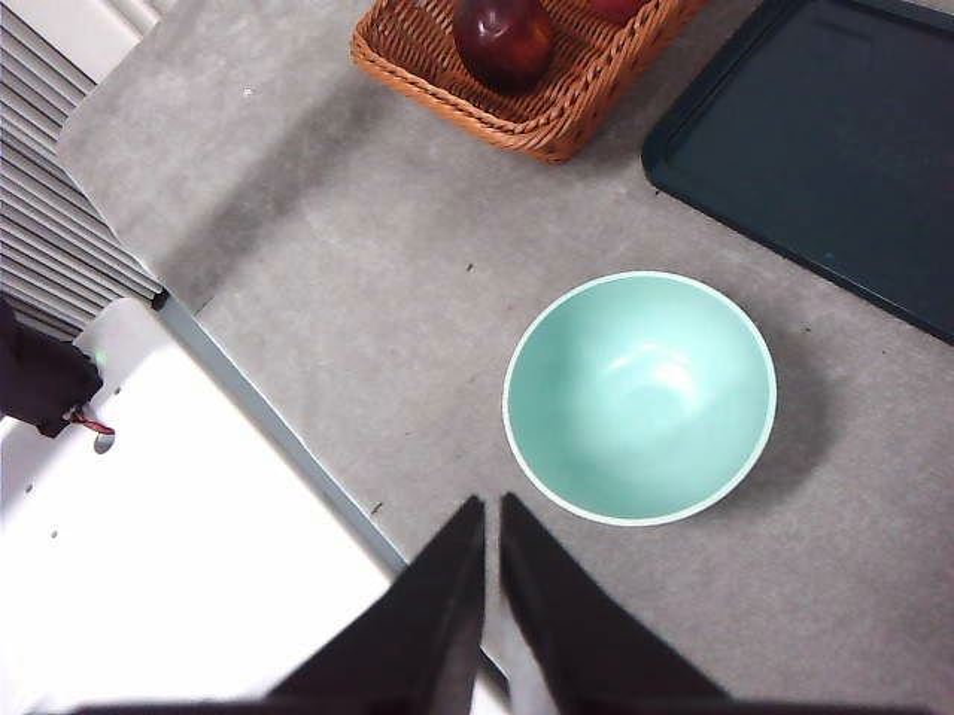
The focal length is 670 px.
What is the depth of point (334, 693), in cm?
6.7
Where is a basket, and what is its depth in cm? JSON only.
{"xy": [403, 43], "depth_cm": 47.1}
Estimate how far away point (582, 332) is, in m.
0.338
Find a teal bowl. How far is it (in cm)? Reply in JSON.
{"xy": [641, 380], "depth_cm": 35.0}
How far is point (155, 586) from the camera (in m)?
0.421
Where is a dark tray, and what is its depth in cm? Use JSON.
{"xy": [810, 140], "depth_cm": 37.1}
